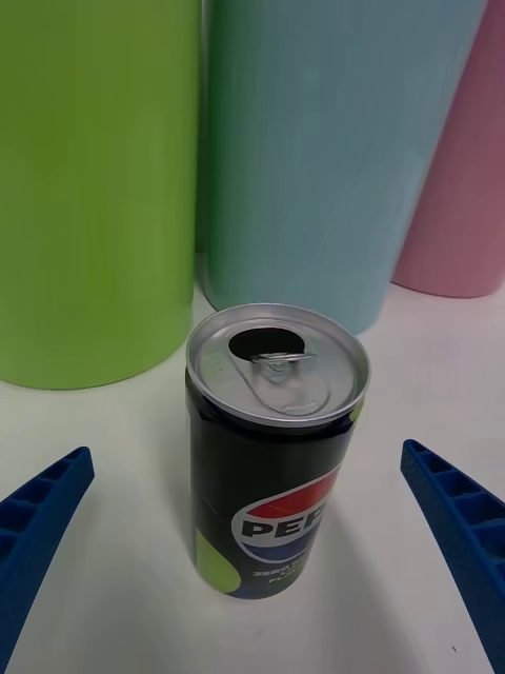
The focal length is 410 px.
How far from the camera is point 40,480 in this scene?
0.133 meters

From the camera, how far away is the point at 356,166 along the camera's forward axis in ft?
0.739

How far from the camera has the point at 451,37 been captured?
200 mm

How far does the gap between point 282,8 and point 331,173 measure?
0.078m

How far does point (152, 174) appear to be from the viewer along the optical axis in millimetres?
194

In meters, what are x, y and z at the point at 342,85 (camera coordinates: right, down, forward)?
(0.045, -0.124, 0.201)

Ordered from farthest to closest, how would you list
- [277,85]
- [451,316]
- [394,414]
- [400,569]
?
[451,316], [394,414], [277,85], [400,569]

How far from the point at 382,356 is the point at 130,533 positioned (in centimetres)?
19.9

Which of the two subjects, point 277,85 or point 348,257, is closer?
point 277,85

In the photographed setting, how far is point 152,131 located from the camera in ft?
0.601

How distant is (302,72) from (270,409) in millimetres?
179

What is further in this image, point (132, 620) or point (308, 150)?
point (308, 150)

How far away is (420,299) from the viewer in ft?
1.193

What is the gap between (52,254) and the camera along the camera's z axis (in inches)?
7.44

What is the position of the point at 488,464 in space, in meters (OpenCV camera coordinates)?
(0.128, 0.068, 0.221)

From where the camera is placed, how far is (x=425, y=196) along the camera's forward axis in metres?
0.326

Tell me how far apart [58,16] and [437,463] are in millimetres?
202

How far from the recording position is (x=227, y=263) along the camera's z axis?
11.23 inches

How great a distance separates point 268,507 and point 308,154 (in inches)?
7.15

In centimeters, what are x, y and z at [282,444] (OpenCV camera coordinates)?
(0.8, 2.6, 10.2)

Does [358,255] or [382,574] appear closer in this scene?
[382,574]

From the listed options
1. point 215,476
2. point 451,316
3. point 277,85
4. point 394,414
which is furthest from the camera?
point 451,316

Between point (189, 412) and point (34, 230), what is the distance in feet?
0.402
